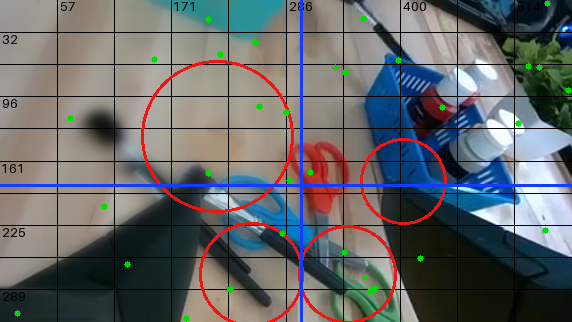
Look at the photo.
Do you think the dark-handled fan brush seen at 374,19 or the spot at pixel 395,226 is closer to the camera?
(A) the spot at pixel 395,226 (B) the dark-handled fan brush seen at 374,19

A

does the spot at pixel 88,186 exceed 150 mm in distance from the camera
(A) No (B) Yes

B

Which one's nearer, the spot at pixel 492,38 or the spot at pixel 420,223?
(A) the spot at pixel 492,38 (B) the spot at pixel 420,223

B

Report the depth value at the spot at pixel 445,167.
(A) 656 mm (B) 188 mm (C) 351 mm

C

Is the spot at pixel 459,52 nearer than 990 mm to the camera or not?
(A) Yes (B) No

A

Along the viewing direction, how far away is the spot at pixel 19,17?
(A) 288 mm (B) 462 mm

A

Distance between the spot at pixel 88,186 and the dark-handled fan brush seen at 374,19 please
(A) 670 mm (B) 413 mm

B

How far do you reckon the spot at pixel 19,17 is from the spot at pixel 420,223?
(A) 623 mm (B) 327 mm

B

